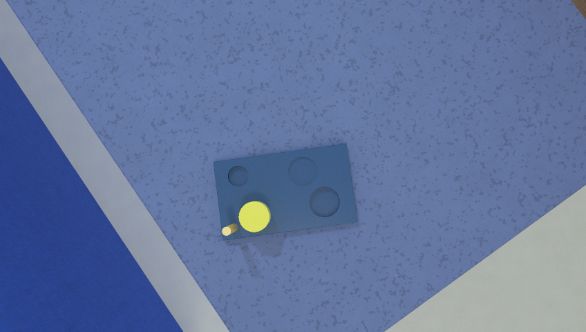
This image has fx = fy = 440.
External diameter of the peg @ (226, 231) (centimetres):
0.9
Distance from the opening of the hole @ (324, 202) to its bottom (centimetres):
0.8
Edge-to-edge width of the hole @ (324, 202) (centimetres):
3.6
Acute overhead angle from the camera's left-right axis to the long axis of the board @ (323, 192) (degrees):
8
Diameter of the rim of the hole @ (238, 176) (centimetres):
2.5
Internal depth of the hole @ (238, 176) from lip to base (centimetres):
0.7
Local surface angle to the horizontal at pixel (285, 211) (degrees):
0
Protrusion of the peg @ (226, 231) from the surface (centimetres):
5.9
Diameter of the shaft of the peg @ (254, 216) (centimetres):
3.4
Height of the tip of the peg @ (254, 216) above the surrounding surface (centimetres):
3.1
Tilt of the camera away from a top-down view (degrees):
4
